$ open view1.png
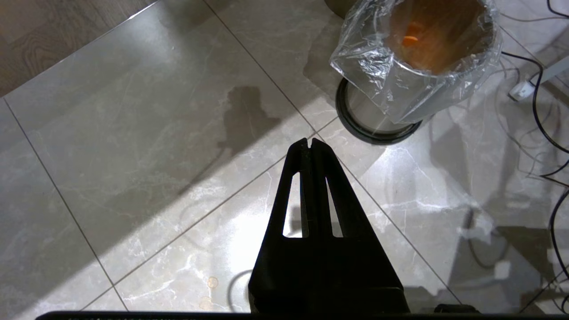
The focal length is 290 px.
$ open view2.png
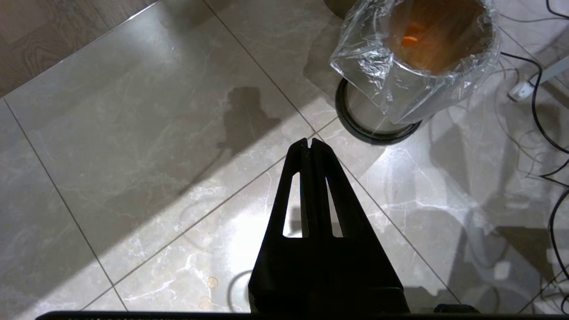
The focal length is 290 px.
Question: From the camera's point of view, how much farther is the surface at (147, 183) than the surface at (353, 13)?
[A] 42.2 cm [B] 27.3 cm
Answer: B

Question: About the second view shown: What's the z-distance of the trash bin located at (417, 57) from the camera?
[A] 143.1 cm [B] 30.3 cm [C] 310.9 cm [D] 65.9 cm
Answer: D

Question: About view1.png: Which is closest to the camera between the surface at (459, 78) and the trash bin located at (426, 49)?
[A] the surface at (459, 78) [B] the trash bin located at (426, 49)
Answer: A

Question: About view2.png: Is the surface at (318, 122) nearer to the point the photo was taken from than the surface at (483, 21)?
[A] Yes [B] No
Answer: B

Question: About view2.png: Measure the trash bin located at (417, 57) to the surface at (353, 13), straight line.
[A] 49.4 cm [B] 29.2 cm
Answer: B

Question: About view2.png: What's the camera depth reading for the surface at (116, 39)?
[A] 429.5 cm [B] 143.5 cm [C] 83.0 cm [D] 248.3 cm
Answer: C

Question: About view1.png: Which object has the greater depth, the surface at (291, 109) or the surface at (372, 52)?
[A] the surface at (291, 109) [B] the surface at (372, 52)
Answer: A

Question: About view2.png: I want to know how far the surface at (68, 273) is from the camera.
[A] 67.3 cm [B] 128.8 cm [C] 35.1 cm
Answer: A

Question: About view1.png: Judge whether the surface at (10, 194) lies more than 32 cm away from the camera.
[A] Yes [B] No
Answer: A

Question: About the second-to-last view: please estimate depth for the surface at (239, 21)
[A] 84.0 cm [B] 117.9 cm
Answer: A

